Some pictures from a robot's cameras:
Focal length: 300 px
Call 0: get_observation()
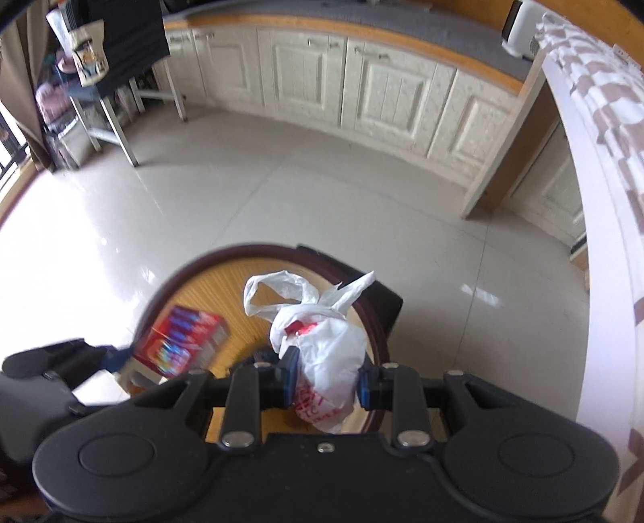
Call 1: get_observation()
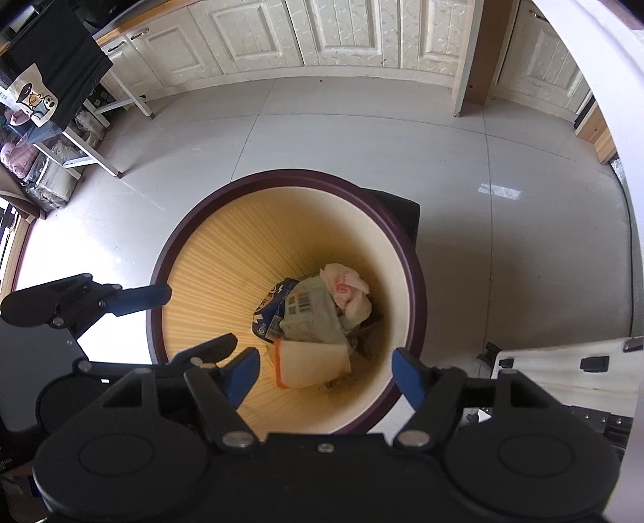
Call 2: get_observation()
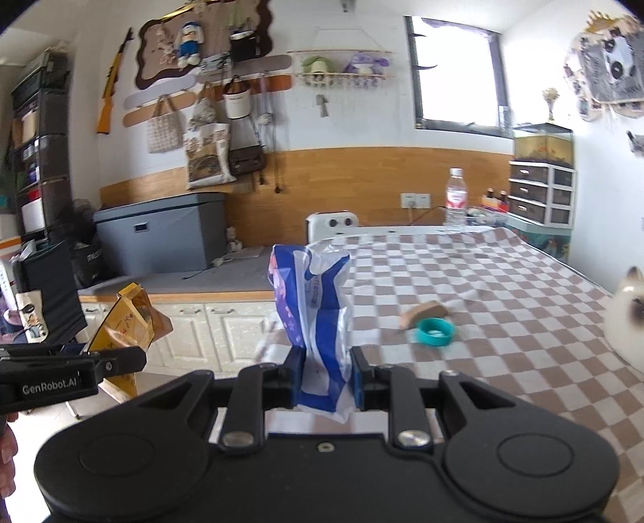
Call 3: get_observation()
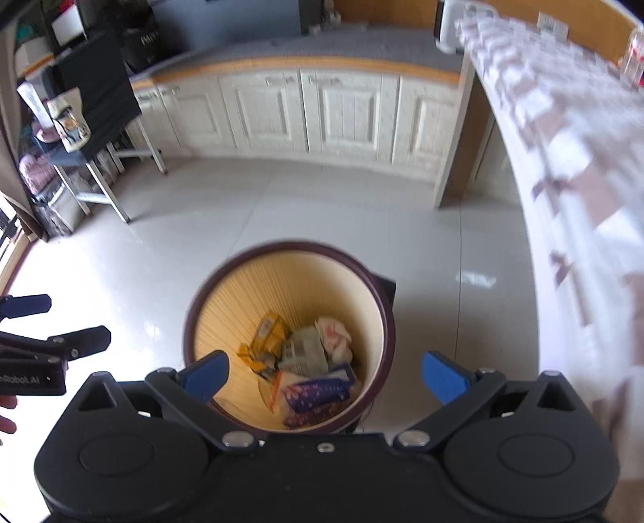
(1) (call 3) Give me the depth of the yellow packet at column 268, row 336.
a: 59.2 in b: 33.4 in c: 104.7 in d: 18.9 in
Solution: d
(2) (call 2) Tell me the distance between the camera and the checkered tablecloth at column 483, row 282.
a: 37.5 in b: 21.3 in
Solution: b
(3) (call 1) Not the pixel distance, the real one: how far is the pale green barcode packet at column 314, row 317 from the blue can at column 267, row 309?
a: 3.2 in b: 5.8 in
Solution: a
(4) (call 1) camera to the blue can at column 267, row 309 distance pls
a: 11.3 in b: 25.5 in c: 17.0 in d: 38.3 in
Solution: c
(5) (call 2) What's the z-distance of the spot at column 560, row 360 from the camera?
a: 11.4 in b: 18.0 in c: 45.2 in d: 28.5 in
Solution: a
